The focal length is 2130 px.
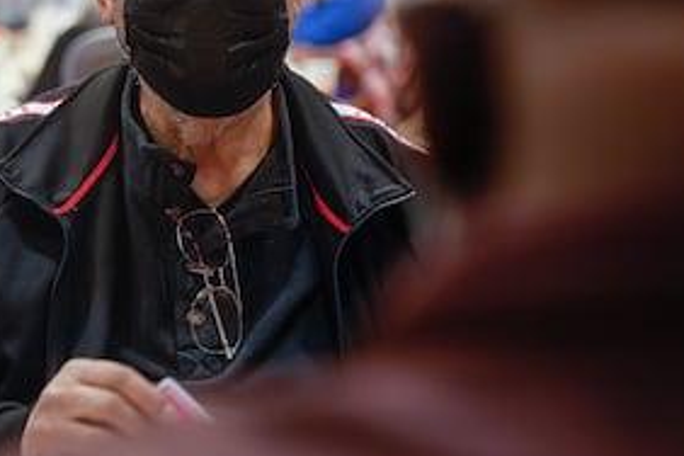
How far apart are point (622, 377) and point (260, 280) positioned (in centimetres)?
145

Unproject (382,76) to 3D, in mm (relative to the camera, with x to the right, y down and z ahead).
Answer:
(110, -417, 5835)

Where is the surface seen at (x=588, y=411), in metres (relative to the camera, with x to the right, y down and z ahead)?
(0.07, 0.06, 0.64)

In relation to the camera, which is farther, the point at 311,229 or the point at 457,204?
the point at 311,229

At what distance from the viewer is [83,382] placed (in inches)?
67.5

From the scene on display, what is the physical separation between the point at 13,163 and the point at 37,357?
0.19 meters

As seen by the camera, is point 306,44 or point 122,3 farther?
point 306,44

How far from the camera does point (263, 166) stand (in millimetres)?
2141

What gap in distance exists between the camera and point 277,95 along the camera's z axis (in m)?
2.20

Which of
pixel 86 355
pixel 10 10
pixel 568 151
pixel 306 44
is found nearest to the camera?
pixel 568 151

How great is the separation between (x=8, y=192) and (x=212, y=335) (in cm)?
24

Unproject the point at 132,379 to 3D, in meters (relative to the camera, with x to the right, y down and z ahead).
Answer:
(-0.17, 0.12, 1.68)

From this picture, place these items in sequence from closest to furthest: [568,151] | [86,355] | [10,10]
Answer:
[568,151], [86,355], [10,10]

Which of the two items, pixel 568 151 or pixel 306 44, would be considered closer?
pixel 568 151

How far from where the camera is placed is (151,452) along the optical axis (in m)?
0.69

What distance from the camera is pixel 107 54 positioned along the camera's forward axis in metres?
3.62

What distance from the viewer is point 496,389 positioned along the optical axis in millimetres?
658

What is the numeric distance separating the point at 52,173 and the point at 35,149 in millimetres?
33

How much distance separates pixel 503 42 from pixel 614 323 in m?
0.12

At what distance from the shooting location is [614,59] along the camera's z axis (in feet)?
2.19

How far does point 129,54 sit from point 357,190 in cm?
28

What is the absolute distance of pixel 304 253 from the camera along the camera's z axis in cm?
211

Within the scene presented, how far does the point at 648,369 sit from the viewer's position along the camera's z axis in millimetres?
649
